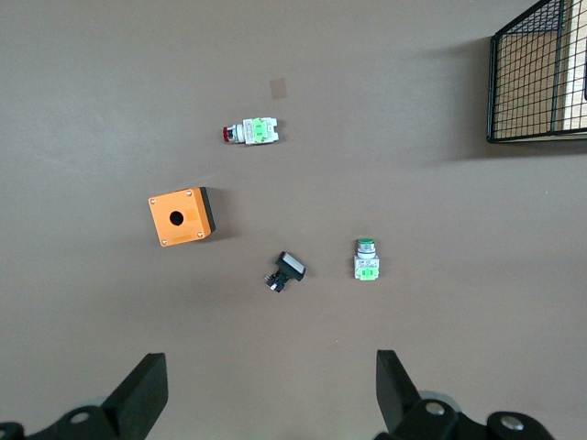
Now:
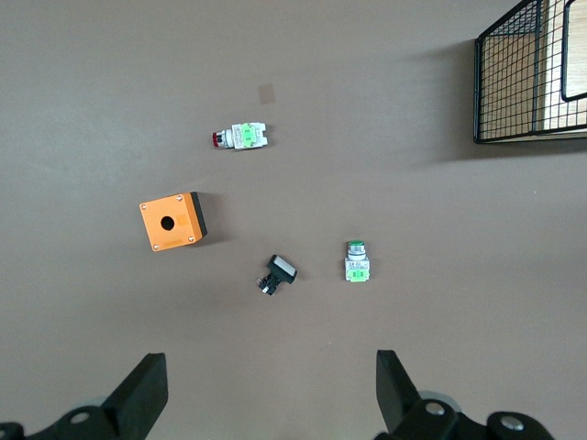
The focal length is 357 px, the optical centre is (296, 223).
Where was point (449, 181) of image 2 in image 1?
[461, 181]
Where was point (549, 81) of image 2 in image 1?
[571, 80]
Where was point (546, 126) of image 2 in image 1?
[566, 127]
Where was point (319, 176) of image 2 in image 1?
[330, 173]
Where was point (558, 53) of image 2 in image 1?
[581, 52]
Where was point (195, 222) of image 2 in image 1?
[204, 217]
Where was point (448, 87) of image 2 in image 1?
[462, 85]
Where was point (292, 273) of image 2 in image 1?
[300, 270]
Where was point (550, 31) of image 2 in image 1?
[574, 29]
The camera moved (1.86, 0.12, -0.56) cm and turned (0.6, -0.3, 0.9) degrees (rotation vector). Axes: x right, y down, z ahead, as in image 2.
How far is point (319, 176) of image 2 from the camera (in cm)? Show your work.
Match in image 1: (330, 173)
Lens distortion: small
Without the rotation = (330, 173) rotated by (-0.6, 0.3, -0.9) degrees = (331, 176)
Disparity in x = 331 - 319 = 12 px
Pixels from centre = 331 - 296 = 35 px
Depth = (focal length * move right - pixels from centre * move ahead) / disparity = (357 * 1.86 - 35 * (-0.56)) / 12 = (664.02 - (-19.6)) / 12 = 683.62 / 12 = 57.0 cm
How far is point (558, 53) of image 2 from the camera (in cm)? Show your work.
Match in image 1: (581, 52)
Lens distortion: small
Without the rotation = (581, 52) rotated by (-0.6, 0.3, -0.9) degrees = (580, 51)
Disparity in x = 580 - 558 = 22 px
Pixels from centre = 580 - 296 = 284 px
Depth = (focal length * move right - pixels from centre * move ahead) / disparity = (357 * 1.86 - 284 * (-0.56)) / 22 = (664.02 - (-159.04)) / 22 = 823.06 / 22 = 37.4 cm
